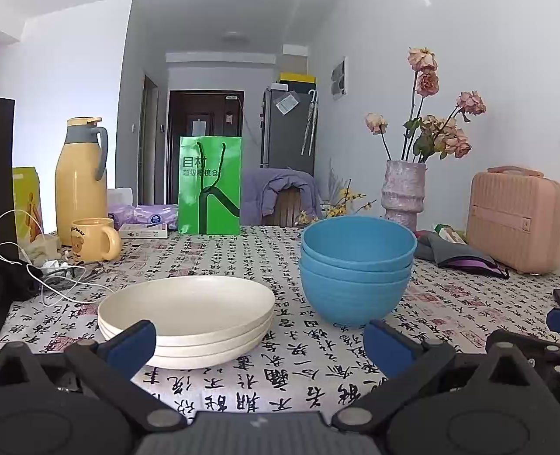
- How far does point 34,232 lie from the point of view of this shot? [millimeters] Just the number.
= 591
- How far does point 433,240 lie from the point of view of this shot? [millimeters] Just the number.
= 697
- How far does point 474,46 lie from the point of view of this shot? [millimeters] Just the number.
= 923
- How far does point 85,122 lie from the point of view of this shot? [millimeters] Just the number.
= 637
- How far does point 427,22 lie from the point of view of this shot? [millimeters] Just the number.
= 1202
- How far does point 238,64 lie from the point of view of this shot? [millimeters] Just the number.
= 4596
